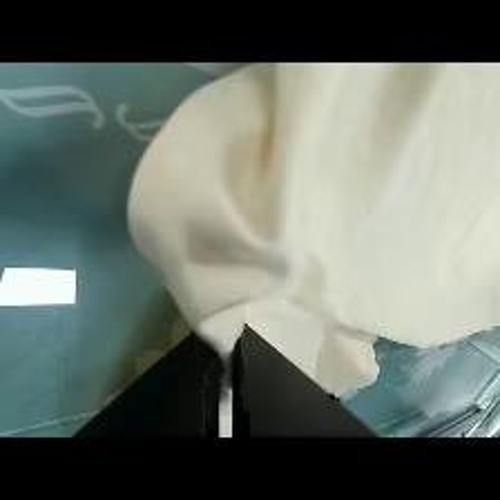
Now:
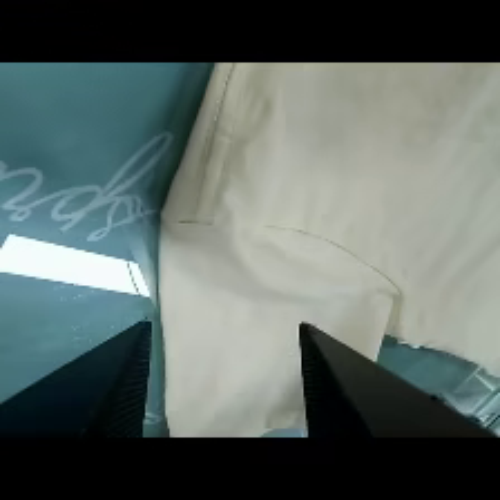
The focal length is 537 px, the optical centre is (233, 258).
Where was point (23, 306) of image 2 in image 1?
out of view
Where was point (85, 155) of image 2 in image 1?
out of view
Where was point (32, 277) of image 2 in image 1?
out of view
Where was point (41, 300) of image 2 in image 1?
out of view
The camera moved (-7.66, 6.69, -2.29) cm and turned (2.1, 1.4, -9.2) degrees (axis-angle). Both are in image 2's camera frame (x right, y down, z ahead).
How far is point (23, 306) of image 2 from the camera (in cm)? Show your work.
Match in image 1: out of view, so can't triangulate
Depth by eye ≈ 18.3 cm
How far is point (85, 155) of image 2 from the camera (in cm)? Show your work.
Match in image 1: out of view, so can't triangulate
Depth by eye ≈ 15.9 cm
